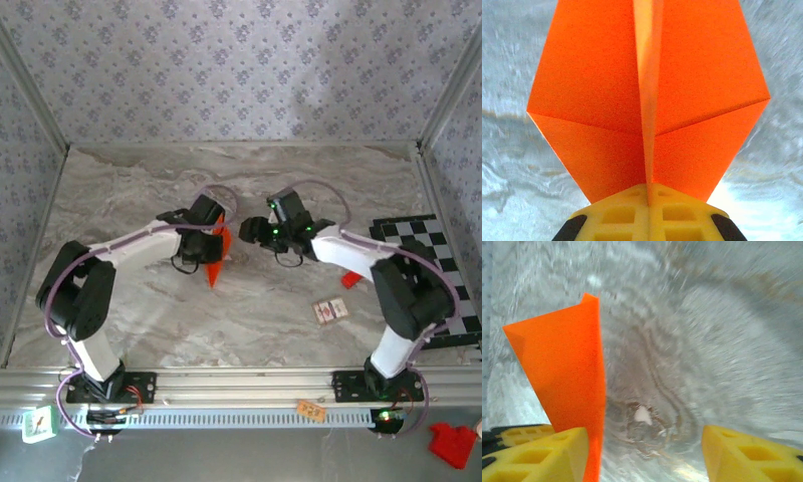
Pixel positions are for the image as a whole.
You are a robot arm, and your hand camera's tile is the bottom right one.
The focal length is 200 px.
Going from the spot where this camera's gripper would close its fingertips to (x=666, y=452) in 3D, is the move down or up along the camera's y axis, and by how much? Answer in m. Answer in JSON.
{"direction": "down", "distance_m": 0.049}

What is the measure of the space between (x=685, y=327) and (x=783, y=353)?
0.075 metres

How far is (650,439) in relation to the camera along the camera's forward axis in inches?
7.60

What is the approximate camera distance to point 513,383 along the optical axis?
412 millimetres

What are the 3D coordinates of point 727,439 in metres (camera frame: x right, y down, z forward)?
(0.032, 0.030, 0.075)

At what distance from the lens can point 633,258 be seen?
214mm

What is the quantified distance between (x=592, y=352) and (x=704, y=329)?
9.5cm

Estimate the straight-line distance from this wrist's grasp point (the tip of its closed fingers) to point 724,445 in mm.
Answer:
37

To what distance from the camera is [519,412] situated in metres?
0.389

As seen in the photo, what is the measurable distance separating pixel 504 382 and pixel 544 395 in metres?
0.383

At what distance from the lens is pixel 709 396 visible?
0.523 ft

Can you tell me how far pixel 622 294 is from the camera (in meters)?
0.223

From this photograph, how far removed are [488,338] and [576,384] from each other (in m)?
0.531

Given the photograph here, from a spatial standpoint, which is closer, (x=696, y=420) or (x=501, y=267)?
(x=696, y=420)

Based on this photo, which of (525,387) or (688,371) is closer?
(688,371)

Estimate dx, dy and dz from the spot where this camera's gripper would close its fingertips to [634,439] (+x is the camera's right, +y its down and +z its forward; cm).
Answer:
(-1.0, 4.7, 11.3)

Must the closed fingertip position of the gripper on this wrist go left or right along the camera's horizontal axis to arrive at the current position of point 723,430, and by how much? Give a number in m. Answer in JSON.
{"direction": "right", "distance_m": 0.033}

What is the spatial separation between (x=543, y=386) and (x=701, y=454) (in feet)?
0.453

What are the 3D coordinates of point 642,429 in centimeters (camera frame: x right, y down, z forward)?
(-0.1, 6.9, 20.0)

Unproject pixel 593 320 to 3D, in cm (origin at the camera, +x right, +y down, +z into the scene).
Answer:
(-4.1, -3.4, 16.1)

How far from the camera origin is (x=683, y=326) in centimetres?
17.5

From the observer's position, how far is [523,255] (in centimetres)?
39.7

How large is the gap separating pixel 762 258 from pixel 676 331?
8.2 centimetres

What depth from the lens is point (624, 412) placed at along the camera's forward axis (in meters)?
0.216

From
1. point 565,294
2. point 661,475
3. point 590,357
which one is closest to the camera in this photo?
point 590,357

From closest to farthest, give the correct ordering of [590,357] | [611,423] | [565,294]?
[590,357] < [611,423] < [565,294]

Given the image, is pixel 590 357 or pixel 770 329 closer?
pixel 770 329
